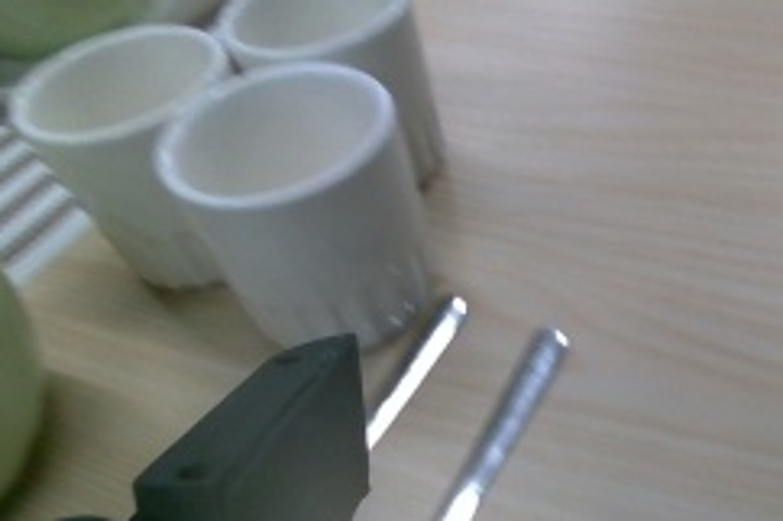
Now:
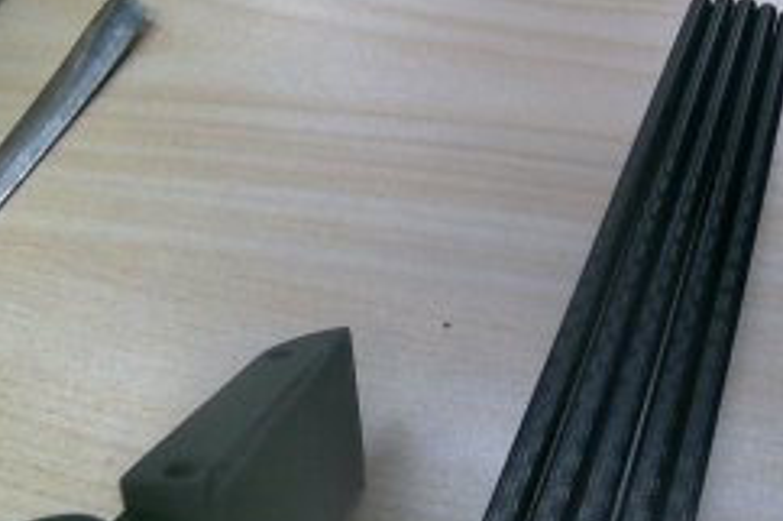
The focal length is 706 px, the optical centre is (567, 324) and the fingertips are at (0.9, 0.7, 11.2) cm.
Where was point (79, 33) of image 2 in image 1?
[519, 352]
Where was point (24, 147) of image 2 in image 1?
[494, 441]
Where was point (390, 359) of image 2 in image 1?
out of view
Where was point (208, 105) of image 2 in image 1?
[612, 420]
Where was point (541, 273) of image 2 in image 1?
out of view
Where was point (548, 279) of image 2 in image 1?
out of view
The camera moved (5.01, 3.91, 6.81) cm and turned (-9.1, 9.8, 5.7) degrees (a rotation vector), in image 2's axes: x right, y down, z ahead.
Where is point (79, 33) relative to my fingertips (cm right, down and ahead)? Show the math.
Same point in image 1: (519, 352)
Lens distortion: small
Without the rotation = (519, 352) rotated by (9.1, -9.8, -5.7) degrees = (392, 250)
Disparity in x = 392 - 79 = 313 px
Pixels from centre = 392 - 567 = -175 px
Depth = (focal length * move right - pixels from centre * move ahead) / disparity = (706 * 5.01 - (-175) * 6.81) / 313 = (3537.06 - (-1191.75)) / 313 = 4728.81 / 313 = 15.1 cm
Right of the camera: about -10.6 cm
Down from the camera: about -6.3 cm
From the fingertips = (right, down, depth) - fingertips = (-10.6, -6.3, 15.1) - (0.9, 0.7, 11.2) = (-11.5, -7.0, 3.9) cm
Would the fingertips close on that exact spot? no
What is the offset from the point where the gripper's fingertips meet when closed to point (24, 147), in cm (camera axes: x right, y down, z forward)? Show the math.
Same point in image 1: (494, 441)
Lens distortion: small
Without the rotation = (494, 441) rotated by (9.1, -9.8, -5.7) degrees = (377, 342)
Disparity in x = 377 - 24 = 353 px
Pixels from centre = 377 - 567 = -190 px
Depth = (focal length * move right - pixels from centre * move ahead) / disparity = (706 * 5.01 - (-190) * 6.81) / 353 = (3537.06 - (-1293.9)) / 353 = 4830.96 / 353 = 13.7 cm
Right of the camera: about -10.7 cm
Down from the camera: about -3.5 cm
From the fingertips = (right, down, depth) - fingertips = (-10.7, -3.5, 13.7) - (0.9, 0.7, 11.2) = (-11.6, -4.2, 2.5) cm
Would the fingertips close on that exact spot? no
